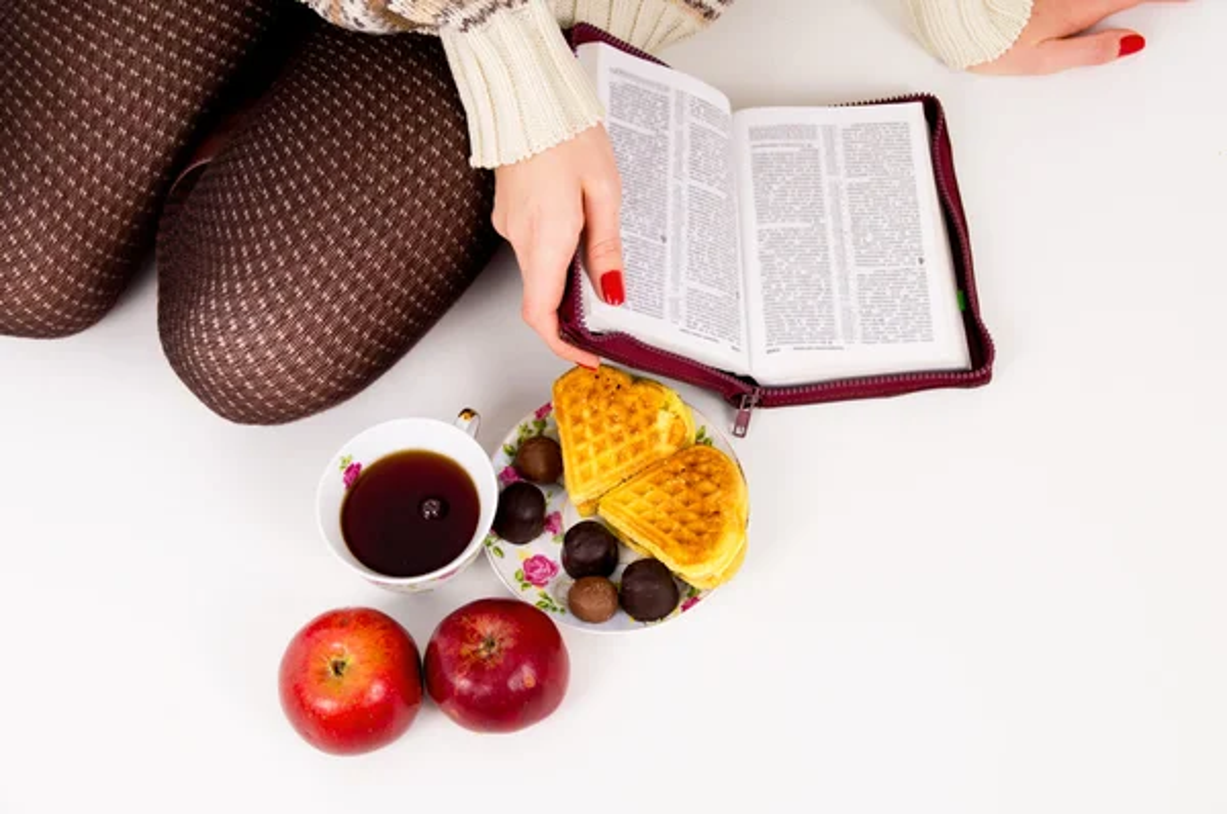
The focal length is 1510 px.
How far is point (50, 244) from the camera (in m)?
0.783
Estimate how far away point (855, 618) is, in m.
0.801
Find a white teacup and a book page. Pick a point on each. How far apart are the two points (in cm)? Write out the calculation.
White teacup: at (403, 442), depth ~ 77.6 cm
Book page: at (673, 211), depth ~ 81.6 cm
Difference in the image plane ~ 18.8 cm
Depth difference = 81.6 - 77.6 = 4.0 cm
Distance = sqrt(difference in the image plane**2 + depth difference**2) = sqrt(18.8**2 + 4.0**2) = 19.2 cm
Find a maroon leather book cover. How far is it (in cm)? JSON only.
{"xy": [825, 389], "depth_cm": 82.0}
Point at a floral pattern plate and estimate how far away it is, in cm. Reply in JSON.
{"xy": [561, 514], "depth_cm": 80.1}
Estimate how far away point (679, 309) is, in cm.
79.2
